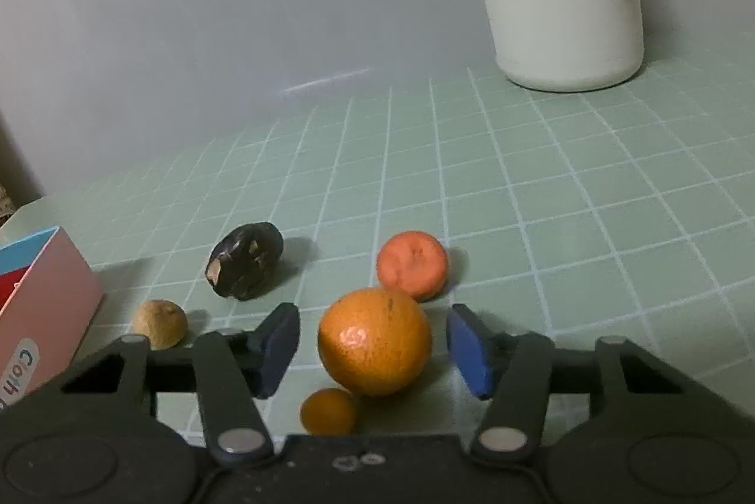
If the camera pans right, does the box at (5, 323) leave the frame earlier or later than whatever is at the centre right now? Earlier.
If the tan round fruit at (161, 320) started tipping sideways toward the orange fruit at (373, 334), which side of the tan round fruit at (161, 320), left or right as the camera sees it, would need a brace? Right.
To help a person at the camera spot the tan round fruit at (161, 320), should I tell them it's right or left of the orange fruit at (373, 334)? Left.
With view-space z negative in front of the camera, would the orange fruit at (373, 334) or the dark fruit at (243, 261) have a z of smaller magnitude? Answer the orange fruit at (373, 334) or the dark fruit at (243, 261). The orange fruit.
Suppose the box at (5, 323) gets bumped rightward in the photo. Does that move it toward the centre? Yes.
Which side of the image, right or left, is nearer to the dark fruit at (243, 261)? Left.
